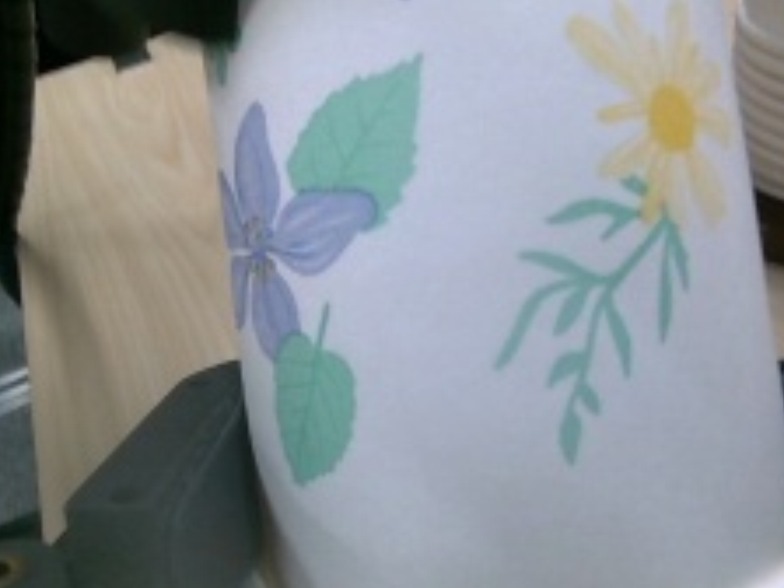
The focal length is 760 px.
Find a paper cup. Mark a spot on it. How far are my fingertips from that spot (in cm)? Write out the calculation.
Where the fingertips would meet: at (513, 404), depth ≈ 11.2 cm
Paper cup: at (544, 533), depth ≈ 6.0 cm
Forward = object depth - fingertip depth = 6.0 - 11.2 = -5.2 cm
Right of the fingertips ≈ -0.2 cm
Down from the fingertips ≈ 0.7 cm
Total distance = √(forward² + right² + down²) = √((-5.2)² + (-0.2)² + 0.7²) = 5.3 cm
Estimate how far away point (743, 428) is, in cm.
6.5
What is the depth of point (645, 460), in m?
0.06
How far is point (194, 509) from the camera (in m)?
0.06
